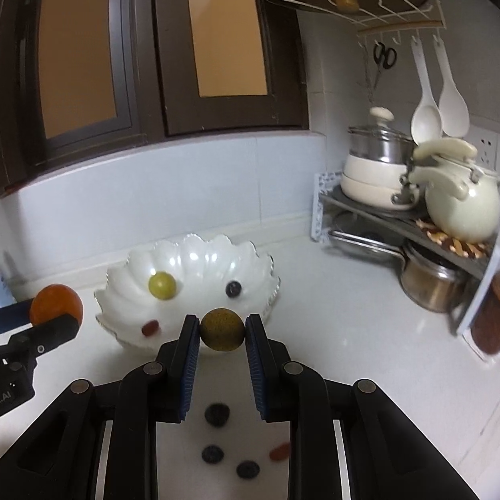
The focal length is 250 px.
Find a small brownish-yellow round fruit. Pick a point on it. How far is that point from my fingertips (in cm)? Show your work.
Where the fingertips would meet: pixel (224, 323), depth ~ 12.9 cm
Small brownish-yellow round fruit: pixel (221, 325), depth ~ 11.5 cm
Forward = object depth - fingertip depth = 11.5 - 12.9 = -1.4 cm
Right of the fingertips ~ -0.1 cm
Down from the fingertips ~ -0.3 cm
Total distance = sqrt(forward**2 + right**2 + down**2) = sqrt((-1.4)**2 + (-0.1)**2 + (-0.3)**2) = 1.4 cm
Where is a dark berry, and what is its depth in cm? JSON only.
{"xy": [217, 414], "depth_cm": 22.3}
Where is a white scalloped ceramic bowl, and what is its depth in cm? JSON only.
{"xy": [201, 266], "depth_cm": 47.0}
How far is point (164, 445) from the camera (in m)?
0.206
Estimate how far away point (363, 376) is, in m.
0.252
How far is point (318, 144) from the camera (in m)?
0.504
